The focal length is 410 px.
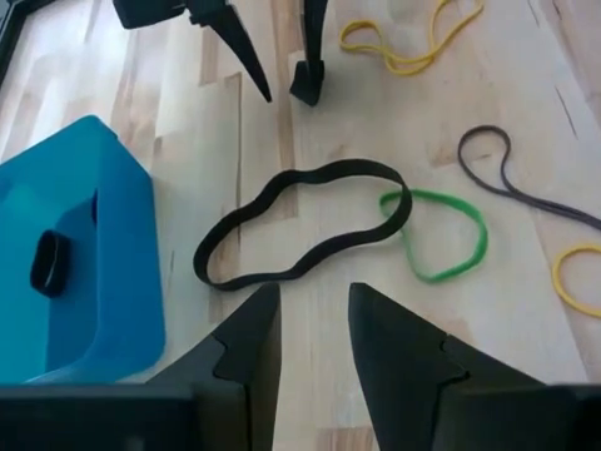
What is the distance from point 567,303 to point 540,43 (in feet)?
0.55

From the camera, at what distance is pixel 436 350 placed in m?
0.07

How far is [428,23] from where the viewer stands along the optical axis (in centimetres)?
30.3

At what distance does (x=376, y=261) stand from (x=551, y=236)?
0.297ft

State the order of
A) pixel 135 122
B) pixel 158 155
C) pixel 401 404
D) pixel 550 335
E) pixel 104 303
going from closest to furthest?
pixel 401 404 → pixel 550 335 → pixel 104 303 → pixel 158 155 → pixel 135 122

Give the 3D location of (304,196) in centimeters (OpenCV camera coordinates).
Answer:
(0.2, -2.0, 27.9)

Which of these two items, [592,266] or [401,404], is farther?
[592,266]

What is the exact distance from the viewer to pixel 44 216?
347 millimetres

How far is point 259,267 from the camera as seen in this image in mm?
268

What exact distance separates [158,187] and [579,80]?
11.81 inches

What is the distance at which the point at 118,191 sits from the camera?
278mm

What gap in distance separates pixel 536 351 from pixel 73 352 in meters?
0.30

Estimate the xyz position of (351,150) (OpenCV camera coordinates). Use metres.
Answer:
(0.034, -0.051, 0.281)

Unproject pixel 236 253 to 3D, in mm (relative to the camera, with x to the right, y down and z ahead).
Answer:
(-45, 19, 279)

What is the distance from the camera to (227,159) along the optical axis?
12.53 inches

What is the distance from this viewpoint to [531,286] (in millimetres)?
209

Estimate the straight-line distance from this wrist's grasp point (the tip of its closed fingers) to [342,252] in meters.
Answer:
0.14

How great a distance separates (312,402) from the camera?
8.70 inches

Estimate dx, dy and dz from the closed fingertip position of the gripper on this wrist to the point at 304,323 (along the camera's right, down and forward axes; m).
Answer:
(-0.002, 0.038, 0.131)

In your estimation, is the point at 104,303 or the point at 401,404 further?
the point at 104,303

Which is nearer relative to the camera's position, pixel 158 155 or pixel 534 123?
pixel 534 123

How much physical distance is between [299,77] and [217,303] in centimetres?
17.4

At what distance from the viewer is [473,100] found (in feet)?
0.87

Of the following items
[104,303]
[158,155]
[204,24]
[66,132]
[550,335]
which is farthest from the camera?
[158,155]

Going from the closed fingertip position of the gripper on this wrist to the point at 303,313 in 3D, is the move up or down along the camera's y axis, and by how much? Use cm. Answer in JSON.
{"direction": "down", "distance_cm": 3.3}

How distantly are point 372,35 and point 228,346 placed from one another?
0.31 m

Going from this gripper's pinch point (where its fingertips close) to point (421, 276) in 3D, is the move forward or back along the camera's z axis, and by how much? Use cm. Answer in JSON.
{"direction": "forward", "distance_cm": 11.9}
